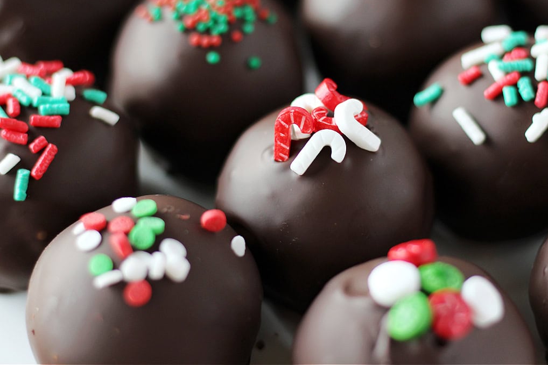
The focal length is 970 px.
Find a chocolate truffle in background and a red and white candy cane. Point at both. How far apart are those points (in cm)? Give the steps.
Chocolate truffle in background: at (323, 191), depth ≈ 14.3 cm
Red and white candy cane: at (286, 129), depth ≈ 14.6 cm
Difference across the image ≈ 1.1 cm
Depth difference = 14.6 - 14.3 = 0.3 cm
Total distance = √(difference across the image² + depth difference²) = √(1.1² + 0.3²) = 1.1 cm
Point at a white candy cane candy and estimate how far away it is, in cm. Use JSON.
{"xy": [316, 149], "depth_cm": 14.3}
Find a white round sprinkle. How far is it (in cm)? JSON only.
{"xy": [482, 301], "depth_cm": 12.4}
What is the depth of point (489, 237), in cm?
16.7
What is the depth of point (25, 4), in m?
0.171
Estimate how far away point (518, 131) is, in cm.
15.4
